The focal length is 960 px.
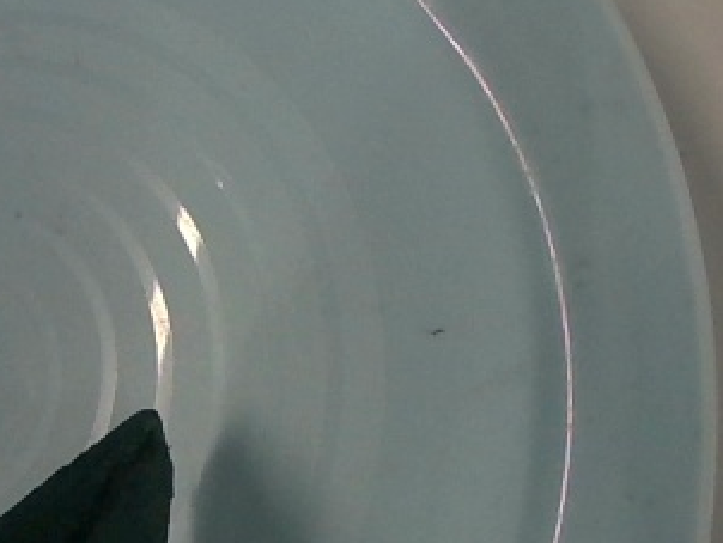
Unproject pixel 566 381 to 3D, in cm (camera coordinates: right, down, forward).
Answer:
(2.3, 1.2, 10.6)

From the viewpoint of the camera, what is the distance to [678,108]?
4.36 inches

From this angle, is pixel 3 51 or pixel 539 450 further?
pixel 3 51

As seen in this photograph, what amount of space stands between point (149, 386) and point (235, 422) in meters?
0.01

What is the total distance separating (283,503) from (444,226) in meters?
0.04

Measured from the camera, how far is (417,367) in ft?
0.36

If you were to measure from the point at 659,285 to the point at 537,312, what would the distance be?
0.047ft

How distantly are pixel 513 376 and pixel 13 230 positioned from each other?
65mm

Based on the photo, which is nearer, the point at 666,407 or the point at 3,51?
the point at 666,407

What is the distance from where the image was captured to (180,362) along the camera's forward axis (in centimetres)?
11.7

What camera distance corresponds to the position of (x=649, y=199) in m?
0.10

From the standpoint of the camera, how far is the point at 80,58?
5.07 inches

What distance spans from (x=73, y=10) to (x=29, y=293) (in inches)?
1.49

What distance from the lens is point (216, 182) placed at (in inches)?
4.78

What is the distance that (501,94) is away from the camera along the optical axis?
114 mm

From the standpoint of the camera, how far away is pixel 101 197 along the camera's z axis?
0.12 metres

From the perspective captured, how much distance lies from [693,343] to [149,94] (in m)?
0.07

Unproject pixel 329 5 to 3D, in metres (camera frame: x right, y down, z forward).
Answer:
(-0.004, -0.034, 0.122)

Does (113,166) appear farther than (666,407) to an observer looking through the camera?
Yes

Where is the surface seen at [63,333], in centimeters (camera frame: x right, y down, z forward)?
(-3.5, 0.7, 12.1)

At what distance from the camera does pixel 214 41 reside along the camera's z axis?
125mm
